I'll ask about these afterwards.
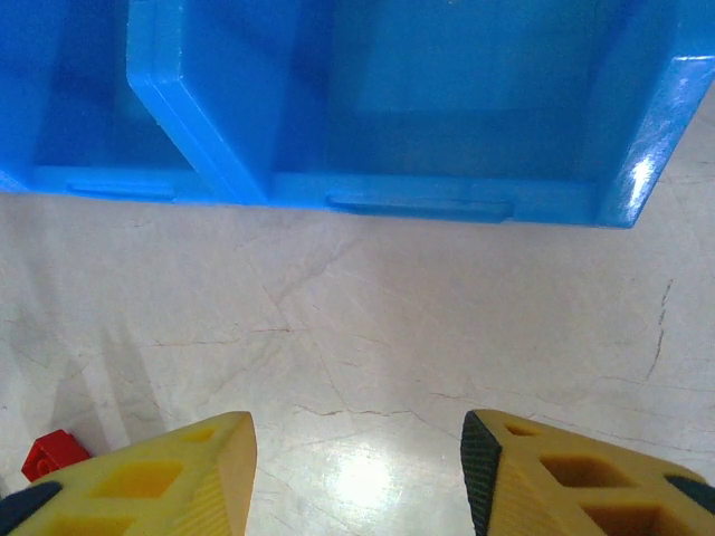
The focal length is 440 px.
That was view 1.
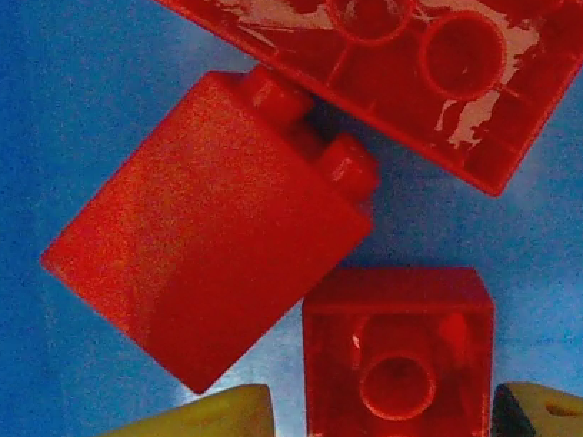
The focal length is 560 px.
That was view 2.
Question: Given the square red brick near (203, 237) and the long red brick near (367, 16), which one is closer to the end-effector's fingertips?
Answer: The square red brick.

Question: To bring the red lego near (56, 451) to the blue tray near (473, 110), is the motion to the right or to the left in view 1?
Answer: Right.

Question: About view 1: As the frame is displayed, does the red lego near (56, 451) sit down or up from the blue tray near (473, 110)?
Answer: Down.

